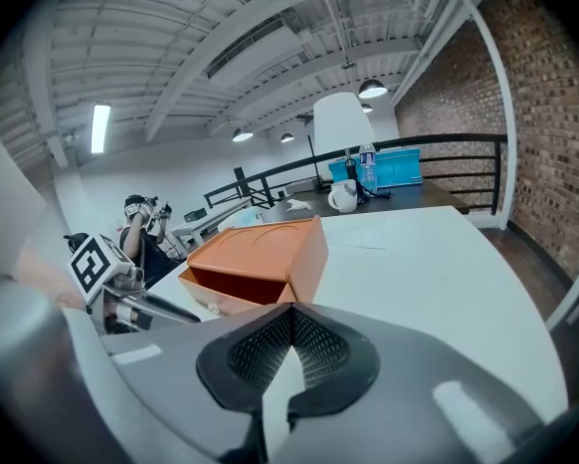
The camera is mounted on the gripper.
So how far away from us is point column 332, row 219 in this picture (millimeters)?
431 millimeters.
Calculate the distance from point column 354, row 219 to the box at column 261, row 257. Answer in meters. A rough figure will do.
0.28 meters.
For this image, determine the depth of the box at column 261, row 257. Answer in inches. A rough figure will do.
9 inches.
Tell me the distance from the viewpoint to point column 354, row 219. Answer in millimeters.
386 millimeters.
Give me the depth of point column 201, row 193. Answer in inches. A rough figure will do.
145 inches.
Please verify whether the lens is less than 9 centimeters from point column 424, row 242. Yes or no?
No.
